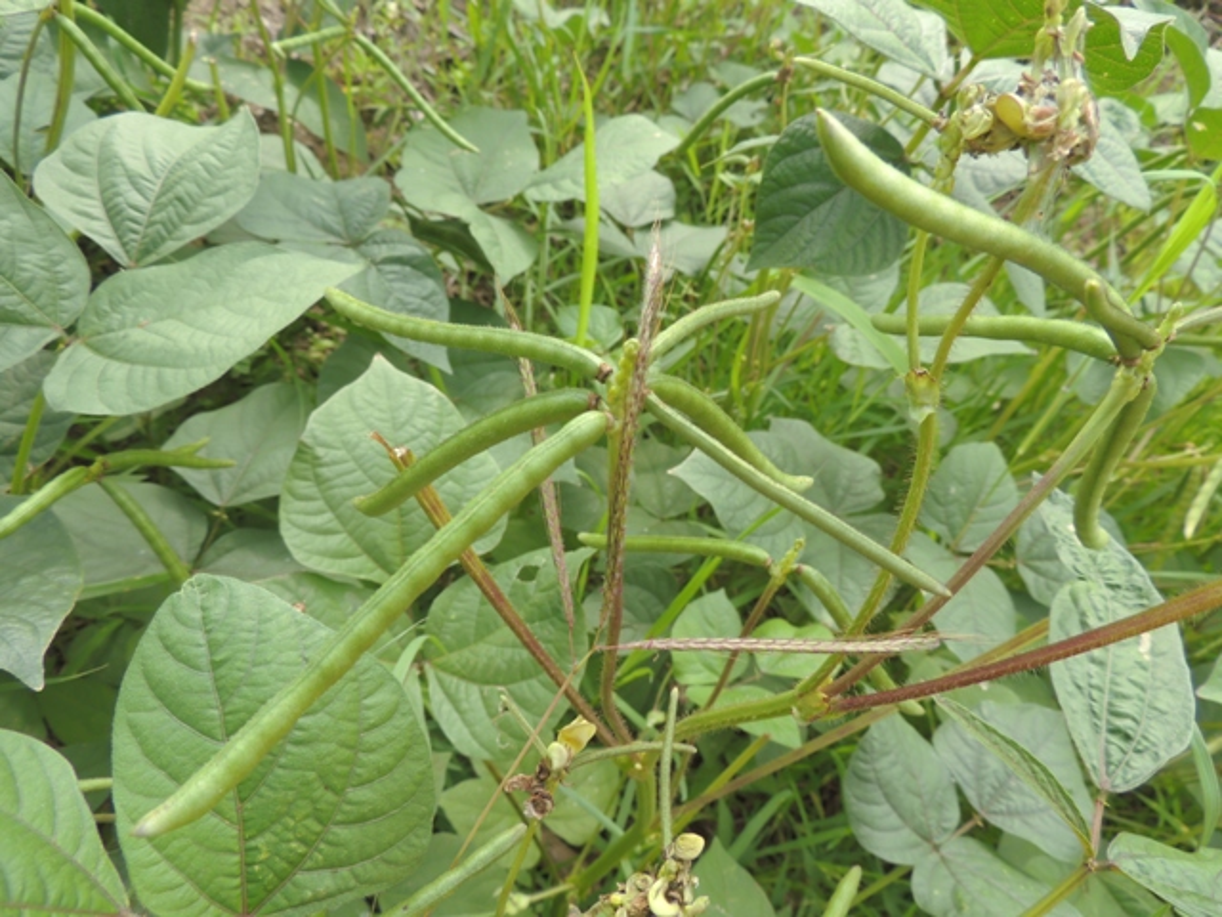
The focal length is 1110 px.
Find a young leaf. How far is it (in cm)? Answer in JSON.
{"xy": [151, 182], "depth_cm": 31.7}
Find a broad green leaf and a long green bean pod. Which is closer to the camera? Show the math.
Broad green leaf: pixel (184, 323), depth ≈ 28.0 cm
Long green bean pod: pixel (367, 629), depth ≈ 18.0 cm
Comparison: 18.0 < 28.0
Answer: long green bean pod
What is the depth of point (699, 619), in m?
0.349
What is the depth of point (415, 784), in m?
0.233
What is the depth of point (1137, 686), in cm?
28.1
